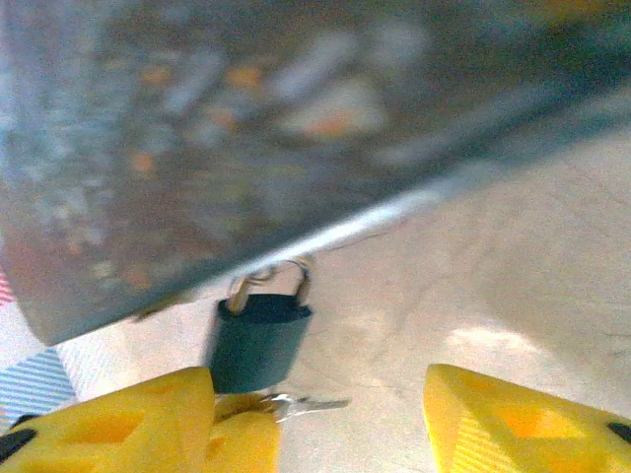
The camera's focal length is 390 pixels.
Measured from the camera, the spot at (227, 337) is 9.0 cm away.
The distance from the camera to the spot at (385, 364) is 13.2 cm.
Measured in 3D, the distance from the spot at (420, 354) to the spot at (156, 363) is 22.6 cm.
From the look of it, the spot at (180, 321) is 23.0 cm from the camera.
